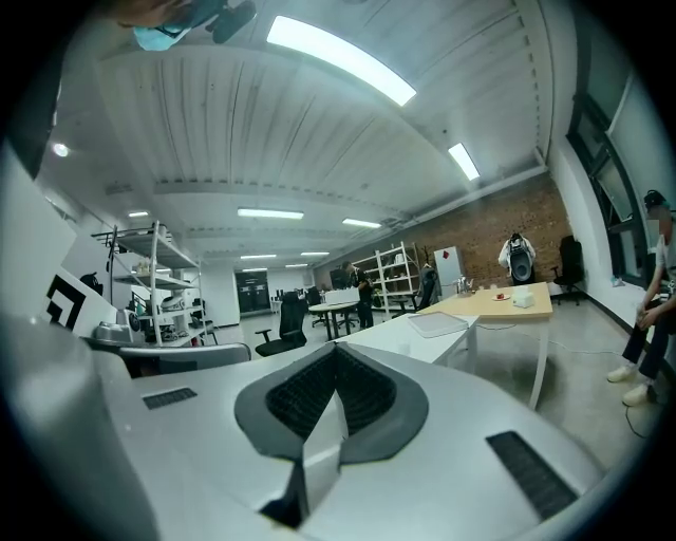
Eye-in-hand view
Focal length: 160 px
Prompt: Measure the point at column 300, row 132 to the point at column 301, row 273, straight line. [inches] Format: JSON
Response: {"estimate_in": 220.6}

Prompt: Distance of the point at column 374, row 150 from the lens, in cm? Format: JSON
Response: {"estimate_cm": 191.8}

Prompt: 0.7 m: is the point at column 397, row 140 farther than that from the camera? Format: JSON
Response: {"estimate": true}

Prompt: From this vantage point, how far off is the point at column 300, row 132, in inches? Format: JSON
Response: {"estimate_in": 58.1}

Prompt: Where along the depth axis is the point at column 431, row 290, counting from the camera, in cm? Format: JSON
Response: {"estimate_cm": 215.1}

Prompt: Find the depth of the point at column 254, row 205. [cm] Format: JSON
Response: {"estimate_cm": 274.9}

